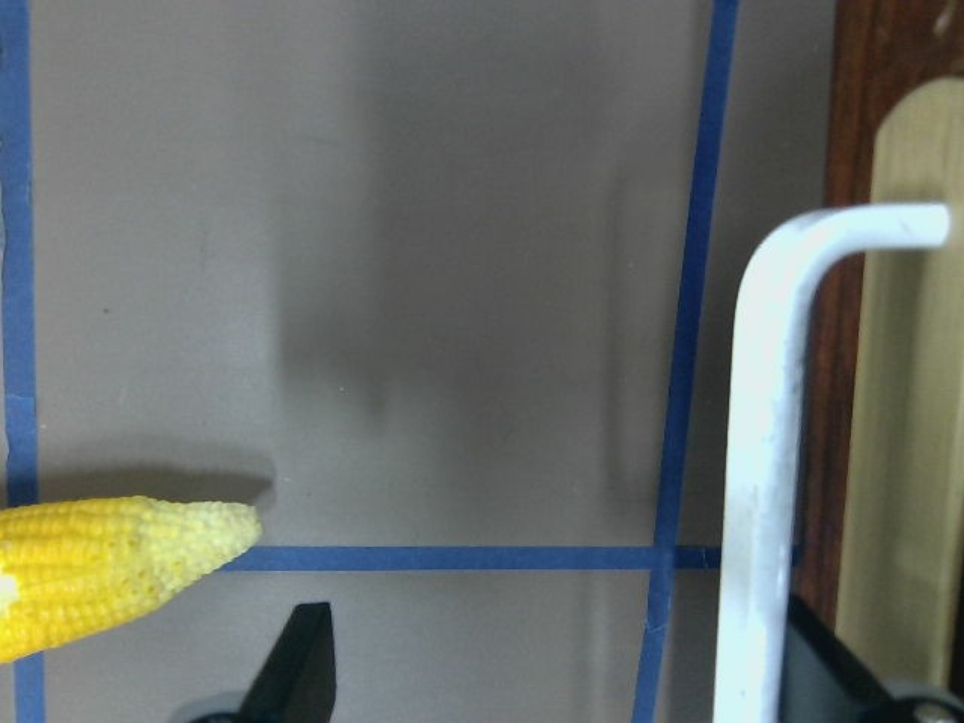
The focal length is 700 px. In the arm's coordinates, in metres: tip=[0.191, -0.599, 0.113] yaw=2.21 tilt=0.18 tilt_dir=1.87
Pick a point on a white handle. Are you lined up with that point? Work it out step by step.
White handle: pixel (794, 256)
Spot straight below the gripper: (467, 462)
Offset right in the picture ≈ 0.060 m
Offset up in the picture ≈ 0.080 m
Picture right, in the arm's axes = (cos(yaw), sin(yaw)) = (cos(2.21), sin(2.21)) = (-0.597, 0.803)
Picture up, in the arm's axes = (-sin(yaw), cos(yaw)) = (-0.803, -0.597)
Move = offset right · picture right + offset up · picture up = 0.060 · (-0.597, 0.803) + 0.080 · (-0.803, -0.597) = (-0.100, 0.000) m
New position = tip + move = (0.191, -0.599) + (-0.100, 0.000) = (0.091, -0.599) m
Distance to move = √((-0.100)² + 0.000²) = 0.100 m
Lined up (within 0.02 m)? 0.100 ≥ 0.02, so no
